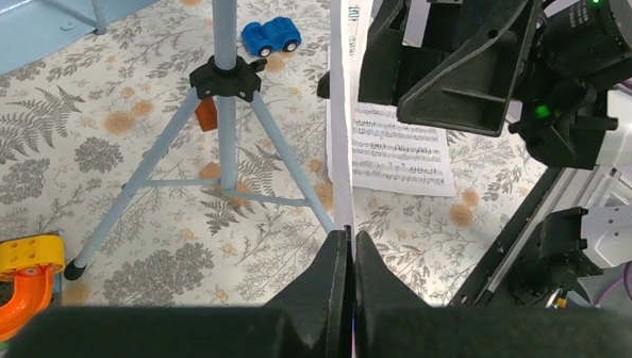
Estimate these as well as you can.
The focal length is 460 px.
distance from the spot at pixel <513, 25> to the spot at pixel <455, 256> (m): 0.45
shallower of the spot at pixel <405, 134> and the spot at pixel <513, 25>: spot at pixel <513, 25>
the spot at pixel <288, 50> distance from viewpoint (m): 0.81
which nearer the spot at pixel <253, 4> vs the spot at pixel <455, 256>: spot at pixel <455, 256>
